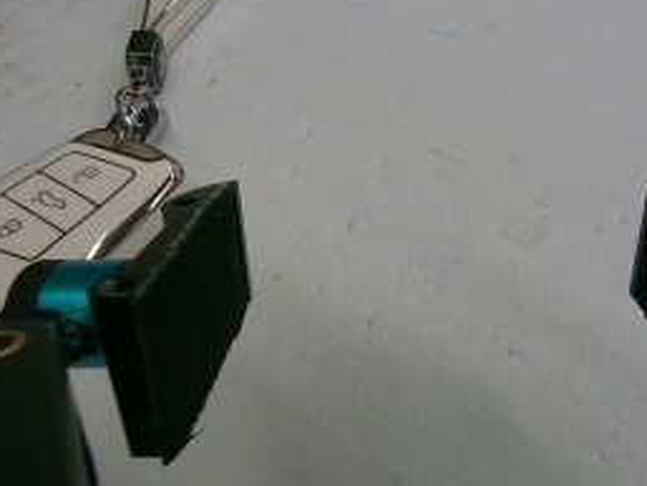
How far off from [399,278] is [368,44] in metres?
0.11

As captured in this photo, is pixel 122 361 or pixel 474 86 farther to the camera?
pixel 474 86

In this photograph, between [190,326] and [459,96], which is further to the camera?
[459,96]

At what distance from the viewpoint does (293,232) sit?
161 mm

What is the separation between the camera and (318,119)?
191 millimetres

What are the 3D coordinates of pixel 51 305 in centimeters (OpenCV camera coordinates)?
(-3.8, 0.9, 8.3)

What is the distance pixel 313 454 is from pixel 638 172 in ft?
0.46

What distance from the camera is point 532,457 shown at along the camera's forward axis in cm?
12.2

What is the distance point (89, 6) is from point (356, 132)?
0.409ft

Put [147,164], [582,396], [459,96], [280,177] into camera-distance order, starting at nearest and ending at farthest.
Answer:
1. [582,396]
2. [147,164]
3. [280,177]
4. [459,96]

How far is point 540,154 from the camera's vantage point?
0.593 ft

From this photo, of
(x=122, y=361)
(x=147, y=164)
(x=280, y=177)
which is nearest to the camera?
(x=122, y=361)

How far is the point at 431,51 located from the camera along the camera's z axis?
21.6 centimetres

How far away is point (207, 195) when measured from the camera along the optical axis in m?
0.10

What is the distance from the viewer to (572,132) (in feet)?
0.62

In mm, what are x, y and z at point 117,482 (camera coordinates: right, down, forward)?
(-43, 51, 122)

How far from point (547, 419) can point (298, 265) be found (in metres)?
0.08

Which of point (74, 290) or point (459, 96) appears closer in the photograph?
point (74, 290)

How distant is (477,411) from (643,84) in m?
0.16

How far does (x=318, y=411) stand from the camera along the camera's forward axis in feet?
0.43

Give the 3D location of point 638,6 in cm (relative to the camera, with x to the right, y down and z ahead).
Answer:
(14.8, -11.2, 24.0)

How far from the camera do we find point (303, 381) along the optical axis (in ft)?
0.44
